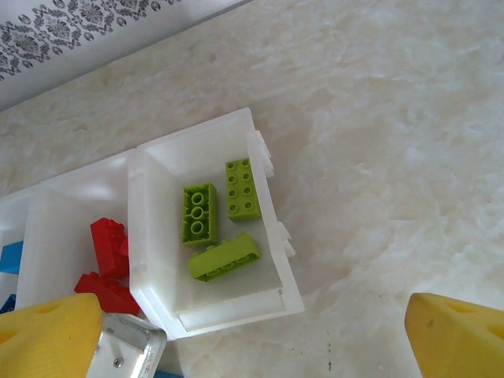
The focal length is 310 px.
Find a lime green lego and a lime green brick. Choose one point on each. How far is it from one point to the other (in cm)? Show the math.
Lime green lego: at (221, 259), depth ~ 28.5 cm
Lime green brick: at (244, 208), depth ~ 30.9 cm
Offset in the image plane ~ 5.0 cm
Depth offset = 30.9 - 28.5 = 2.4 cm
Straight-line distance = sqrt(offset in the image plane**2 + depth offset**2) = sqrt(5.0**2 + 2.4**2) = 5.5 cm
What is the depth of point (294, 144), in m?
0.350
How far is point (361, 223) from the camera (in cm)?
29.6
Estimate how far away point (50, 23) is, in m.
0.451
